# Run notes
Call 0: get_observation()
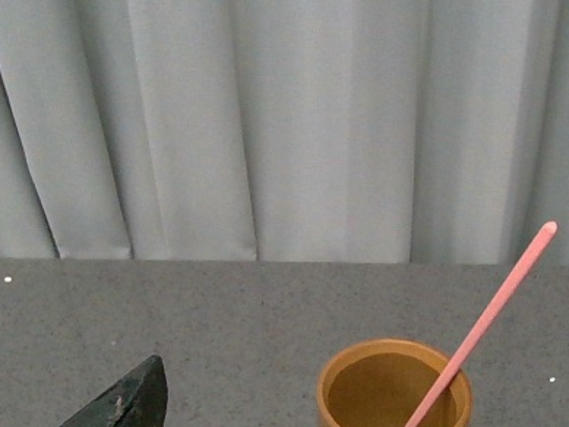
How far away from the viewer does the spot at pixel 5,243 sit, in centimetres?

68.9 centimetres.

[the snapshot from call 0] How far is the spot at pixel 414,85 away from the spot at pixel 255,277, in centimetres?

25.7 centimetres.

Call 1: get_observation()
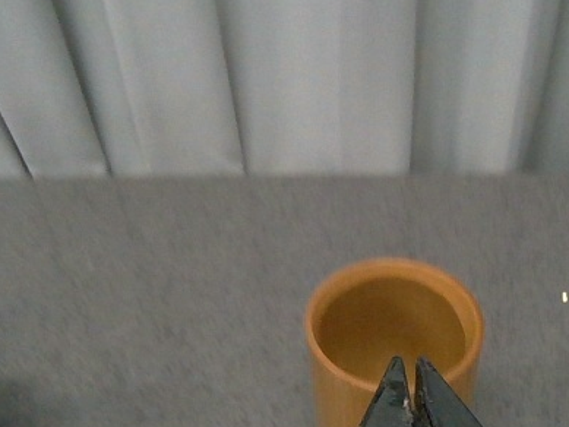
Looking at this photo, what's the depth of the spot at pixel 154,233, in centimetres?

54.0 centimetres.

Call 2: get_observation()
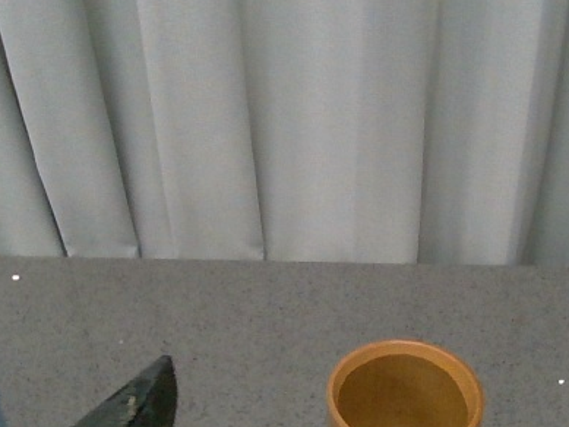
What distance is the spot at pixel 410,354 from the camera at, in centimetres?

32.8 centimetres.

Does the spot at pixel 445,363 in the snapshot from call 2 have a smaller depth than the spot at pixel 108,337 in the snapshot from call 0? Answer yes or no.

Yes.

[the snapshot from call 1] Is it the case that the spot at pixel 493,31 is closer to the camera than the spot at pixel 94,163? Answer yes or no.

Yes.

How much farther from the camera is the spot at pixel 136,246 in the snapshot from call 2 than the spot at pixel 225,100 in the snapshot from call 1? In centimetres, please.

11.2 centimetres.

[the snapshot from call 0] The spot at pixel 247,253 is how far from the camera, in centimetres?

66.2 centimetres.

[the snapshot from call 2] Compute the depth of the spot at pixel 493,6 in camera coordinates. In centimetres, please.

52.4 centimetres.

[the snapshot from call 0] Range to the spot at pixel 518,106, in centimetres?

54.8 centimetres.

